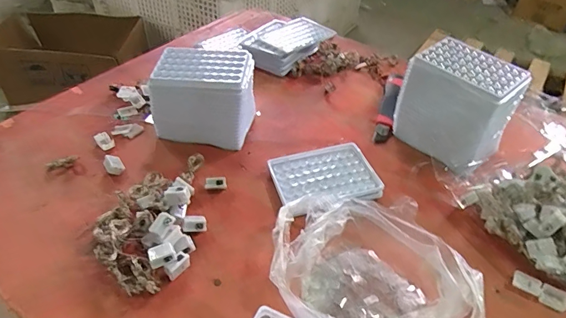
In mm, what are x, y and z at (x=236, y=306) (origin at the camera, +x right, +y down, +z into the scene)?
(-48, 151, 425)

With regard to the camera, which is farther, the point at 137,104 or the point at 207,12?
the point at 207,12

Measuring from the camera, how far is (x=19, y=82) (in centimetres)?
121.4

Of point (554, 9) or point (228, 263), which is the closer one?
point (228, 263)

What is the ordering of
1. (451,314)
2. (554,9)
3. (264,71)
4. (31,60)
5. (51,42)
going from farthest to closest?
(554,9)
(51,42)
(31,60)
(264,71)
(451,314)

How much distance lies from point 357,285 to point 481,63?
1.099 ft

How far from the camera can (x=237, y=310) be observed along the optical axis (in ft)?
1.383

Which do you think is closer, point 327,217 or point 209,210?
point 327,217

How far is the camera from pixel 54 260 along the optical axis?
1.474 feet

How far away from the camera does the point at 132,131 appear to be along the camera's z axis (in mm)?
614

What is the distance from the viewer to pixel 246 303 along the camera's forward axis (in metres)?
0.426

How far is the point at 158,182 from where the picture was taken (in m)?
0.518

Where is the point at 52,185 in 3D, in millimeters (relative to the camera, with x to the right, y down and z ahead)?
(-296, 34, 532)

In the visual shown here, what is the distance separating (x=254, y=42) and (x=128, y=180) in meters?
0.361

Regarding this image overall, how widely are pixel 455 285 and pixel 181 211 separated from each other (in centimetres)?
30.9

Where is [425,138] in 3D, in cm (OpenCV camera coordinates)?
(20.7, -3.0, 60.2)

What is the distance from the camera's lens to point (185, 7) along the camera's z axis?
127.6cm

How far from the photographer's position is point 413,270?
0.462m

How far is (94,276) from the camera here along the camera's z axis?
0.441 m

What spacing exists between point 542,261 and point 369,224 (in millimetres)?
188

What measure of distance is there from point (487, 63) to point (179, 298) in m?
0.480

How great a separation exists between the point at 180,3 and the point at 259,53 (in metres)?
0.701

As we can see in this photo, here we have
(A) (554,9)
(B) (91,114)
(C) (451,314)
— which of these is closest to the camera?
(C) (451,314)
